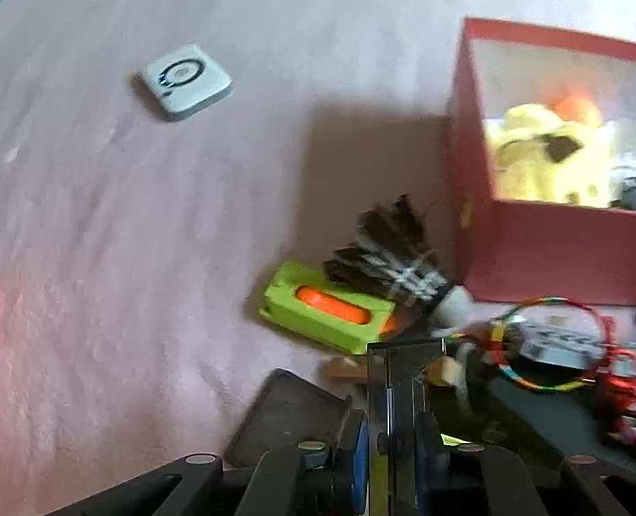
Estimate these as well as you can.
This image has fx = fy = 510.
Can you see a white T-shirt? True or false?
False.
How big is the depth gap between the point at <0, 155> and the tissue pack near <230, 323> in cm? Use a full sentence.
I can't tell, because I don't see any tissue pack.
Find the orange insert. Give the pixel, then the depth in cm.
<325, 307>, 28.5cm
Do you see a black feather shuttlecock anywhere? True or false?
True.
